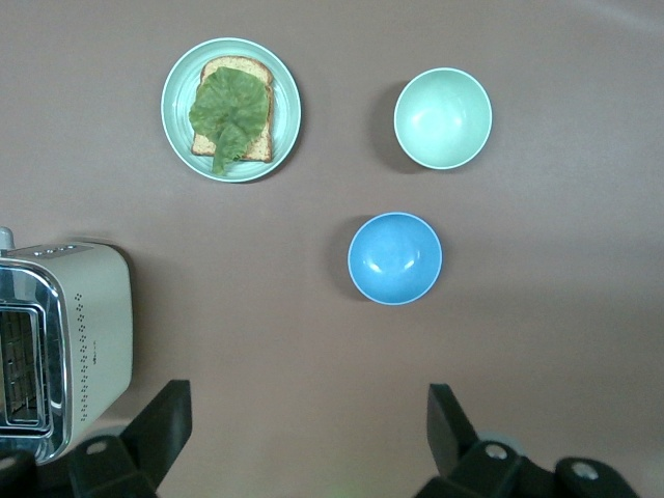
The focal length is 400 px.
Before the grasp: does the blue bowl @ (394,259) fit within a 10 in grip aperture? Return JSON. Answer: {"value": true}
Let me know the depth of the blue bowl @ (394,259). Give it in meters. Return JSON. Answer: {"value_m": 0.621}
